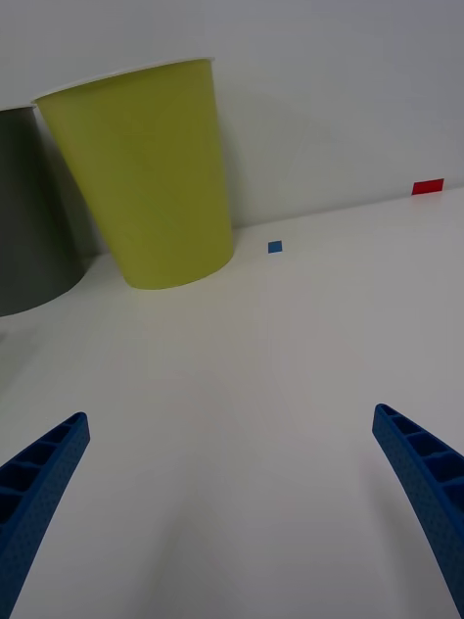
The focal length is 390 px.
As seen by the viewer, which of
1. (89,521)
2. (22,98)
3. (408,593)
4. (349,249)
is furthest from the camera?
(22,98)

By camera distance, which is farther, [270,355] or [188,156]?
[188,156]

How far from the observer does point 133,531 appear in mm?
213

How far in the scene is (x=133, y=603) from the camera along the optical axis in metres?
0.182

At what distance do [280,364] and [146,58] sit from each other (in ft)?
1.474

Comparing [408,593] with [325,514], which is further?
[325,514]

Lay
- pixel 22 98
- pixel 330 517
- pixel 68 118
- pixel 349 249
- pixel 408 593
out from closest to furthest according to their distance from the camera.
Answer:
pixel 408 593
pixel 330 517
pixel 68 118
pixel 349 249
pixel 22 98

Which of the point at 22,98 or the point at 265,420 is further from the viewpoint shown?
the point at 22,98

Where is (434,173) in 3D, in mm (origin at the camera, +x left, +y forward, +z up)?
(-305, 574, 205)

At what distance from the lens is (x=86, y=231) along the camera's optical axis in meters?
0.637

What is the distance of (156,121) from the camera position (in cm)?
37.9

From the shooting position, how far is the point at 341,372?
11.38 inches

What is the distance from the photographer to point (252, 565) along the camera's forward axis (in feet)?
0.609

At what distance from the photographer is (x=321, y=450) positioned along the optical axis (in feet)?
0.768

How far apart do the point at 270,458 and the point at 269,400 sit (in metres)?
0.051

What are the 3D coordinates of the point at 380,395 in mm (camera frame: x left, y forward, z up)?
(-102, 262, -59)

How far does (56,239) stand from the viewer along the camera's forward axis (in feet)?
1.707

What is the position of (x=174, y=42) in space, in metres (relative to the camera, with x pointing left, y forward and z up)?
(0.074, 0.492, 0.346)

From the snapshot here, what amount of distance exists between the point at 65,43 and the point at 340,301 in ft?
1.593

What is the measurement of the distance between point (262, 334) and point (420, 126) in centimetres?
41.4

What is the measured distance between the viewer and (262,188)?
23.38 inches

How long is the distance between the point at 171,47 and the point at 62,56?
0.148 metres

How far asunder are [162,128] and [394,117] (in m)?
0.343
